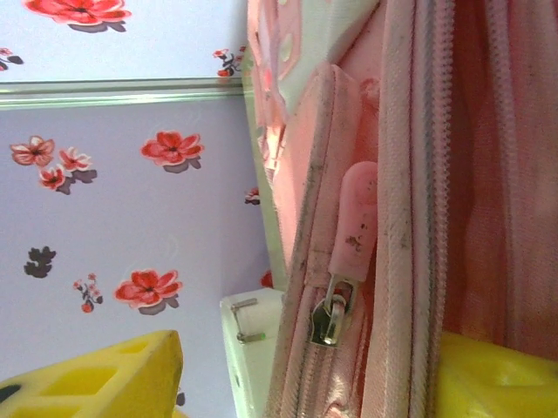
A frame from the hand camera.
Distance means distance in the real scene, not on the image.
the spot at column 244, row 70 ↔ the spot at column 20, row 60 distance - 35.4 cm
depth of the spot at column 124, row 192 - 64.2 cm
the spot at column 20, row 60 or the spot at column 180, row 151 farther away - the spot at column 180, row 151
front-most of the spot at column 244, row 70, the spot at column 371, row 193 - the spot at column 371, row 193
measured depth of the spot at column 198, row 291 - 66.0 cm
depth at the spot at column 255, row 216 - 70.4 cm
